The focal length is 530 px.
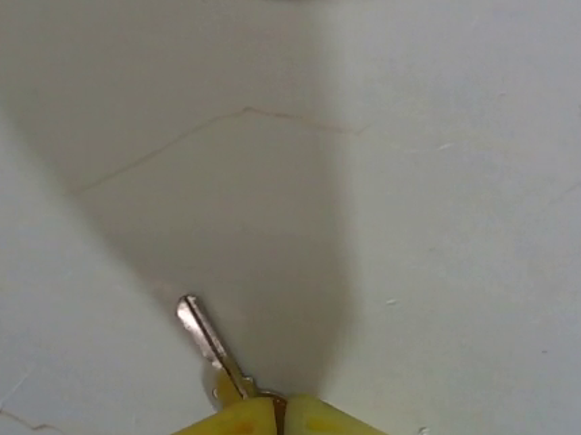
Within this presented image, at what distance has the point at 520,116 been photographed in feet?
0.262

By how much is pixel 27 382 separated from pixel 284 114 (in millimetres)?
76

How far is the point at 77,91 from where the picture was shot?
0.308 ft

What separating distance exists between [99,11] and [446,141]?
0.062 meters

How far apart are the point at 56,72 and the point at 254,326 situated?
0.189 ft

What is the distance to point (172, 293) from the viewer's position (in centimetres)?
9.6

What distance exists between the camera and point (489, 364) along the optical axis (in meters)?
0.086

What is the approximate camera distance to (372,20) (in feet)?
0.270

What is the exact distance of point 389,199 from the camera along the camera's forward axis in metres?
0.086

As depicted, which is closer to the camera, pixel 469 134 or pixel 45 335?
pixel 469 134

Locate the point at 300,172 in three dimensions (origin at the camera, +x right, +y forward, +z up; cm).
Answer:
(0.2, 8.8, 0.7)

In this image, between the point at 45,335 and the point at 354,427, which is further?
the point at 45,335

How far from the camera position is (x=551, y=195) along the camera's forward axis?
0.265ft

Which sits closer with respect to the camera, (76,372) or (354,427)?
(354,427)

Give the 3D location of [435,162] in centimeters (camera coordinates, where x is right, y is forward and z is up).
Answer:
(2.2, 8.3, 0.8)

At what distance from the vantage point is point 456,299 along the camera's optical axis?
0.281 ft

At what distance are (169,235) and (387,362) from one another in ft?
0.144

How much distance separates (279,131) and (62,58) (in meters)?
0.041

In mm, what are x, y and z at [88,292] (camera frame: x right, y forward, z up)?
(-39, 100, -14)

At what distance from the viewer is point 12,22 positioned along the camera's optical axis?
95mm

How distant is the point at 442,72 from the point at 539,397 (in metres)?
0.054
